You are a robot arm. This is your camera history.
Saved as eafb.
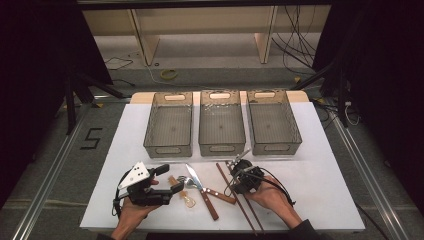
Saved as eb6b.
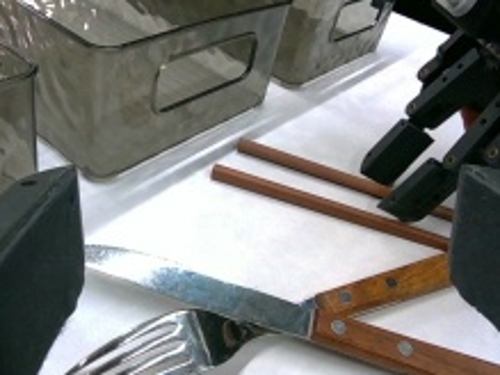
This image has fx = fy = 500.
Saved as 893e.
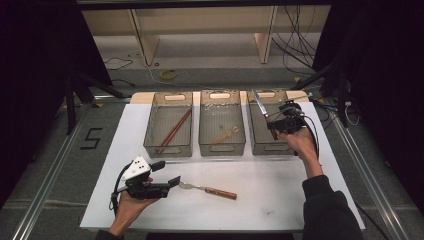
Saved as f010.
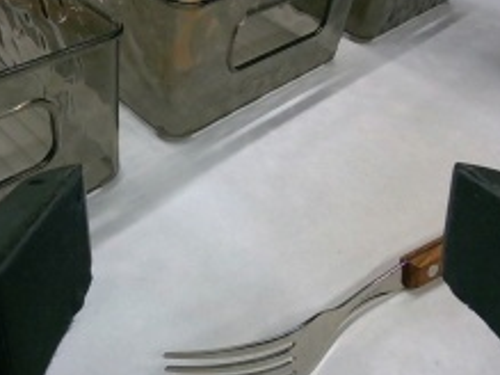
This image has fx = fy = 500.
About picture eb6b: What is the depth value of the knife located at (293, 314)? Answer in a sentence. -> The scene depth at the knife located at (293, 314) is 20.1 centimeters.
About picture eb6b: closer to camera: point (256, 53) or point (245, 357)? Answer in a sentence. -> Of point (256, 53) and point (245, 357), the camera is closer to point (245, 357).
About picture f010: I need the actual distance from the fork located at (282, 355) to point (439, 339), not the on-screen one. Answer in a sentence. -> The Euclidean distance from the fork located at (282, 355) to point (439, 339) measures 6.4 centimeters.
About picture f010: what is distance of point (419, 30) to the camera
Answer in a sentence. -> From where the picture was taken, point (419, 30) is about 39.1 centimeters away.
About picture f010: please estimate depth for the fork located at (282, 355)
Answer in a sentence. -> Measured from the camera, the fork located at (282, 355) is 18.3 centimeters away.
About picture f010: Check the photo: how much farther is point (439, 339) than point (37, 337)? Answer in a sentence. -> Point (439, 339) is more remote from the camera than point (37, 337) by 12.5 centimeters.
